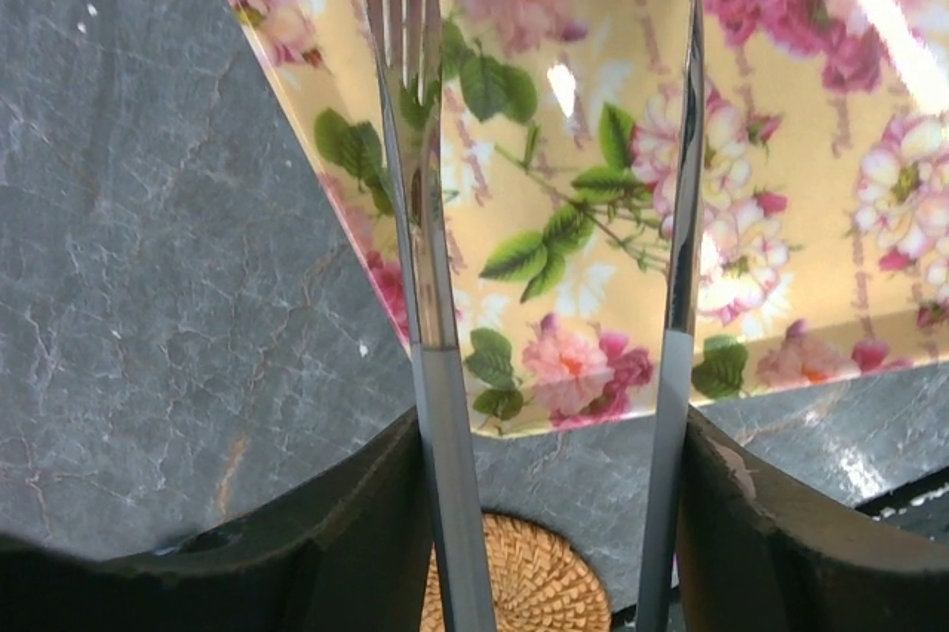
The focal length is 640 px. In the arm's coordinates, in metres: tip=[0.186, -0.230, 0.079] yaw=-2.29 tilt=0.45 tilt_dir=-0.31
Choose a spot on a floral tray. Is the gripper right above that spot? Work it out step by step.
Floral tray: at (940, 181)
Spot straight below the gripper: (592, 301)
Gap right in the picture ≈ 0.094 m
Gap up in the picture ≈ 0.043 m
Picture right, in the arm's axes = (cos(yaw), sin(yaw)) = (cos(-2.29), sin(-2.29)) = (-0.659, -0.752)
Picture up, in the arm's axes = (-sin(yaw), cos(yaw)) = (0.752, -0.659)
Move = gap right × picture right + gap up × picture up = 0.094 × (-0.659, -0.752) + 0.043 × (0.752, -0.659) = (-0.030, -0.099) m
New position = tip + move = (0.186, -0.230) + (-0.030, -0.099) = (0.156, -0.329) m
Distance to move = √((-0.030)² + (-0.099)²) = 0.103 m
Lined up (within 0.02 m)? 0.103 ≥ 0.02, so no
